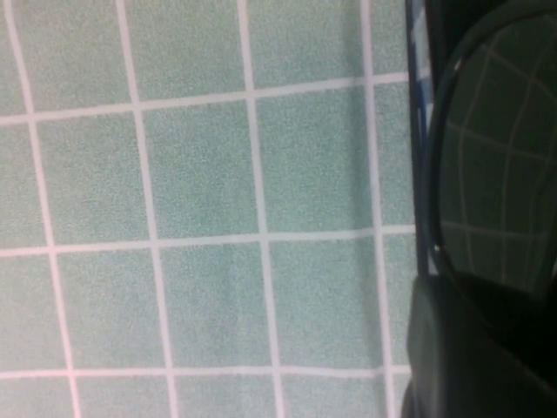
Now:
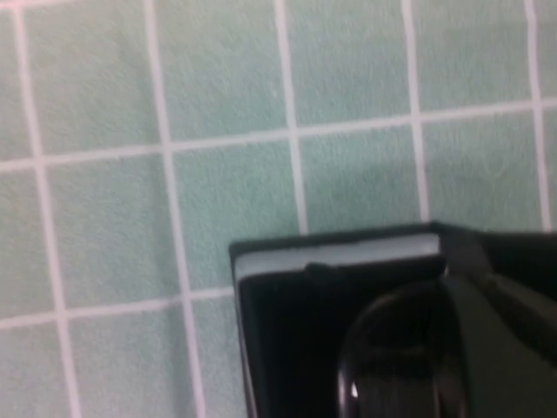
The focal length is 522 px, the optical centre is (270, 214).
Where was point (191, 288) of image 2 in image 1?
[374, 70]
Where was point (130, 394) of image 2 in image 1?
[308, 174]
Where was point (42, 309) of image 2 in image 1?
[232, 87]
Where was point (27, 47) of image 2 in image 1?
out of view
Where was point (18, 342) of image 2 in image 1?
[210, 118]
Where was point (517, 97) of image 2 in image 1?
out of view
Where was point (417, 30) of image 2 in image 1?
out of view
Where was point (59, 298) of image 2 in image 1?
[247, 76]
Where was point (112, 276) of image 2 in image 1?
[297, 55]
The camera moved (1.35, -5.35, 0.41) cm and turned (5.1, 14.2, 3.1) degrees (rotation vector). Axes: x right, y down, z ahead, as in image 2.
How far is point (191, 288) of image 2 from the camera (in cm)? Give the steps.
In image 1: (374, 70)
Lens distortion: small
Corrected for the turn = (374, 70) rotated by (-5.1, -14.2, -3.1) degrees = (236, 119)
Parallax in y = 119 - 288 = -169 px
Pixels from centre = 119 - 214 = -95 px
Depth = (focal length * move down - pixels from centre * move ahead) / parallax = (522 * (-5.35) - (-95) * 0.41) / (-169) = (-2792.7 - (-38.95)) / (-169) = -2753.75 / (-169) = 16.3 cm
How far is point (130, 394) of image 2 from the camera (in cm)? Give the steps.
In image 1: (308, 174)
Lens distortion: small
Corrected for the turn = (308, 174) rotated by (-5.1, -14.2, -3.1) degrees = (177, 222)
Parallax in y = 222 - 394 = -172 px
Pixels from centre = 222 - 214 = 8 px
Depth = (focal length * move down - pixels from centre * move ahead) / parallax = (522 * (-5.35) - 8 * 0.41) / (-172) = (-2792.7 - 3.28) / (-172) = -2795.98 / (-172) = 16.3 cm
